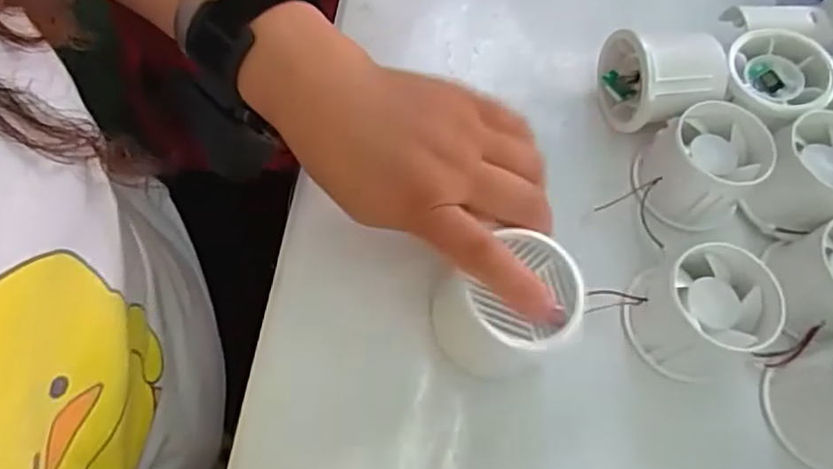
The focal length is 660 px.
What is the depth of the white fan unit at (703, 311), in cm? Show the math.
Opposite edges: (633, 349), (772, 274)
Actual span ≈ 7.6 cm
Apparent span = √((772 - 633)² + (349 - 274)²) = 158 px
Depth = focal length · actual span / apparent span = 660 · 7.6 / 158 = 31.7 cm
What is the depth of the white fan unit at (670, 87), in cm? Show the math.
Opposite edges: (597, 79), (729, 79)
Actual span ≈ 7.7 cm
Apparent span = 729 - 597 = 132 px
Depth = focal length · actual span / apparent span = 660 · 7.7 / 132 = 38.5 cm
